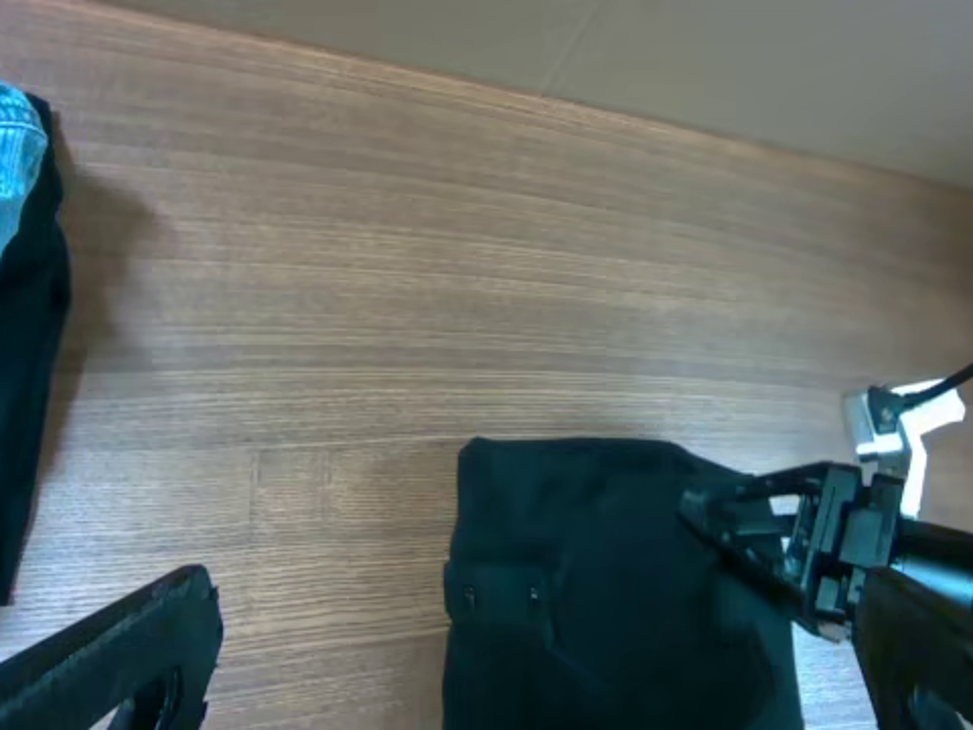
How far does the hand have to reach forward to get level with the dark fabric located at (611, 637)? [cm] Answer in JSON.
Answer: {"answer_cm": 20.7}
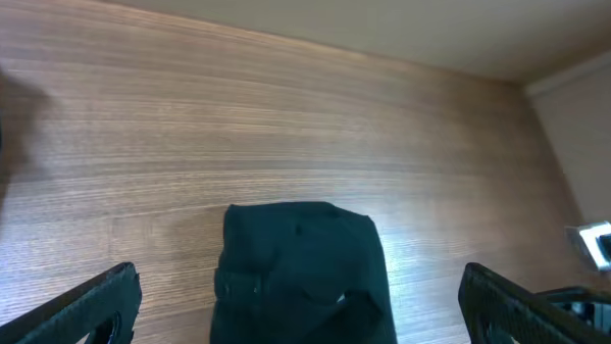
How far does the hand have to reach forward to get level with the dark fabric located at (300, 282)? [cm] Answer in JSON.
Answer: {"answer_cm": 20.3}
